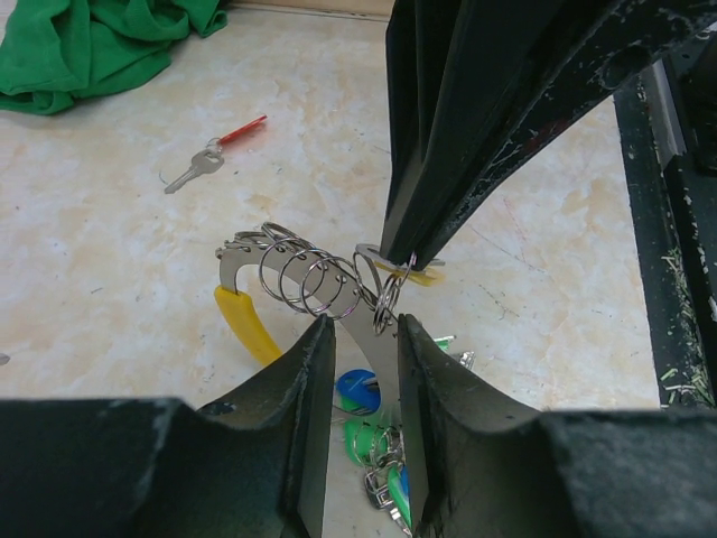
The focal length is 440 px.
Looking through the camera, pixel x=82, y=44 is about 36.0 cm away.
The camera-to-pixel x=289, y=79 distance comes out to 41.0 cm.
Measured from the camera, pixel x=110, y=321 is 27.8 cm away.
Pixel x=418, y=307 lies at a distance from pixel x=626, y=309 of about 13.5 cm.
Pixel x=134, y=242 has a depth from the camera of 31.1 cm.
